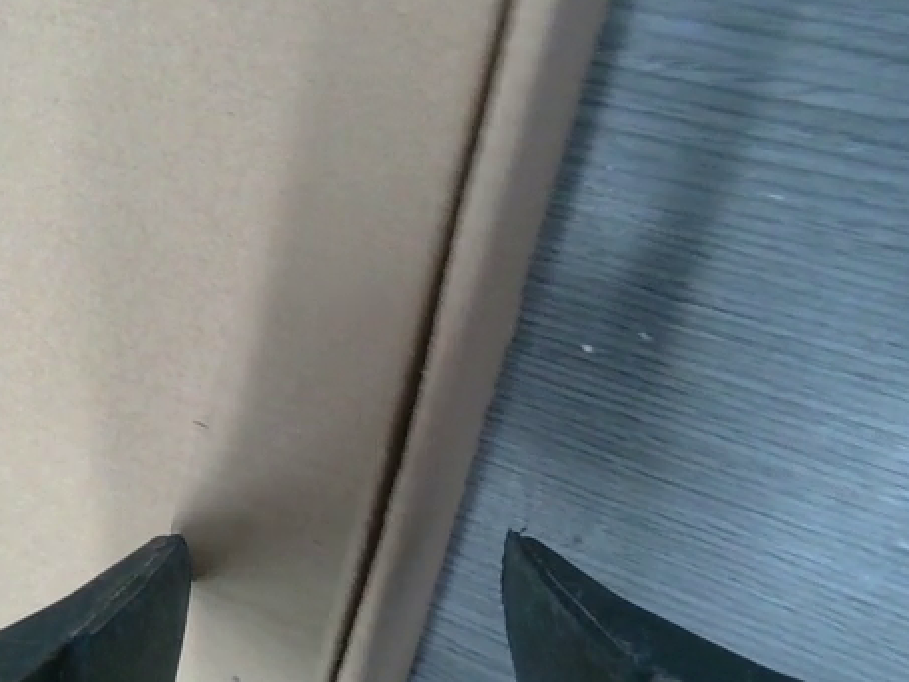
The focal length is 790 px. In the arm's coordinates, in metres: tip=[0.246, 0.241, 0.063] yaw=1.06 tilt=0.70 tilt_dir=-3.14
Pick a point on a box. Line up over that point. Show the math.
Box: pixel (114, 256)
Where the gripper would land: (338, 547)
Error right in the image ≈ -0.040 m
Error up in the image ≈ 0.053 m
Image right, in the arm's axes = (cos(yaw), sin(yaw)) = (cos(1.06), sin(1.06)) = (0.489, 0.872)
Image up, in the arm's axes = (-sin(yaw), cos(yaw)) = (-0.872, 0.489)
Move = error right × image right + error up × image up = -0.040 × (0.489, 0.872) + 0.053 × (-0.872, 0.489) = (-0.066, -0.009) m
Goal = tip + move = (0.246, 0.241) + (-0.066, -0.009) = (0.180, 0.232) m
Length of the move = √((-0.066)² + (-0.009)²) = 0.067 m
Lined up already (within 0.02 m)? 0.067 ≥ 0.02, so no
